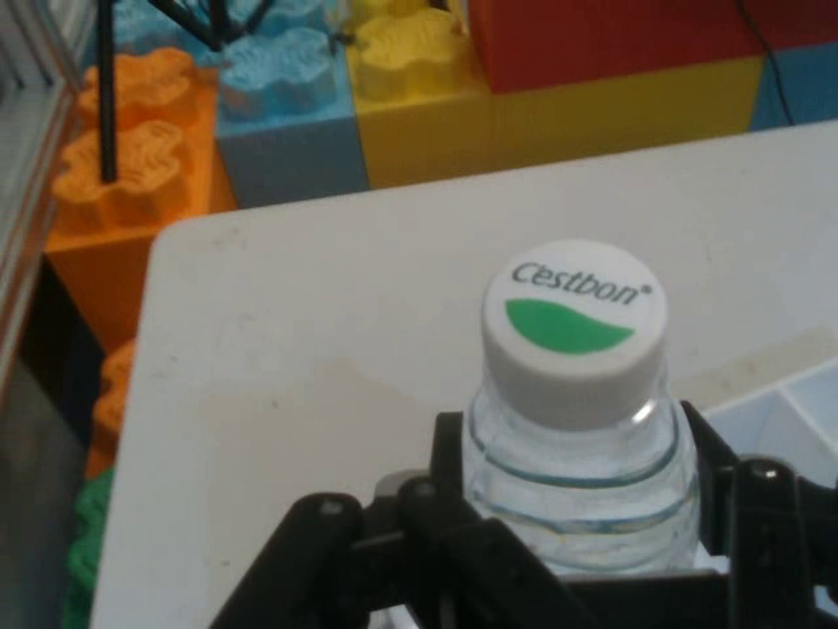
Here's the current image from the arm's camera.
the white cap camera depth: 14 centimeters.
width across the white cap: 3 centimeters.
range to the bottle: 15 centimeters.
